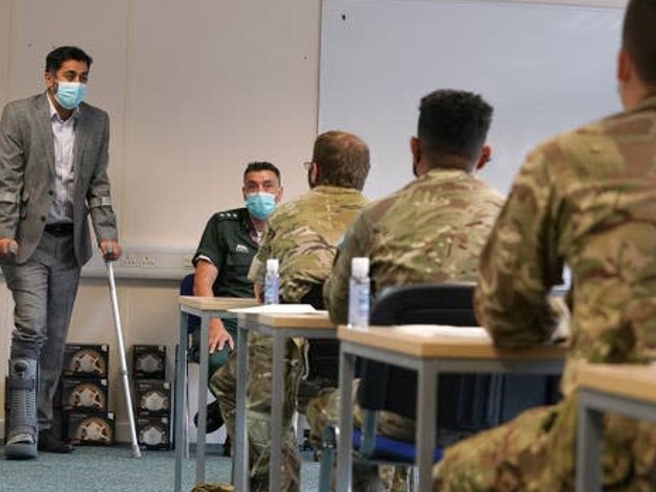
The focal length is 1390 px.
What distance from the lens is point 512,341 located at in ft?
7.50

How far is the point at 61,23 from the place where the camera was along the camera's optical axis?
7113 millimetres

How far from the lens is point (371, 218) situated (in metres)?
3.30

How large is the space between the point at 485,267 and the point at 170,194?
5154 mm

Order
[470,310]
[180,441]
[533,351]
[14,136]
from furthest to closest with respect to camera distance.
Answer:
[14,136], [180,441], [470,310], [533,351]

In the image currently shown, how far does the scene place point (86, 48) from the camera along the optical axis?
7.12 m

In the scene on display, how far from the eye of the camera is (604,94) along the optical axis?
7.64 meters

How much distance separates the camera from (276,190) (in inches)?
240

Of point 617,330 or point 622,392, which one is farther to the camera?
point 617,330

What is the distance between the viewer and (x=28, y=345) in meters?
6.39

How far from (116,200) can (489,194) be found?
4.19 meters

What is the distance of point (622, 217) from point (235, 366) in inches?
118

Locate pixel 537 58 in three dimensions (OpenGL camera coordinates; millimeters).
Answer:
(1140, 1017, -7571)

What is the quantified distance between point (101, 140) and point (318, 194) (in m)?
2.69

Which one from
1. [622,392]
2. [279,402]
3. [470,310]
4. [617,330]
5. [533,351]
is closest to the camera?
[622,392]

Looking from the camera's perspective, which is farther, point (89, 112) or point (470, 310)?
point (89, 112)

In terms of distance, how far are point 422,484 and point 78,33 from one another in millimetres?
5202

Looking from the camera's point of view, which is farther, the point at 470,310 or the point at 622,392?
the point at 470,310

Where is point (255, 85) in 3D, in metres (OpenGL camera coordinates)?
(-0.38, 0.85, -7.31)

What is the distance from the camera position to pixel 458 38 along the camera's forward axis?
7467mm

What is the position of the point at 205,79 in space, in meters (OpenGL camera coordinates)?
(-0.64, 0.87, -7.26)

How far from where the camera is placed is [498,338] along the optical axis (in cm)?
228

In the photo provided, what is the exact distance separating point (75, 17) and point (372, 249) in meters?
4.25
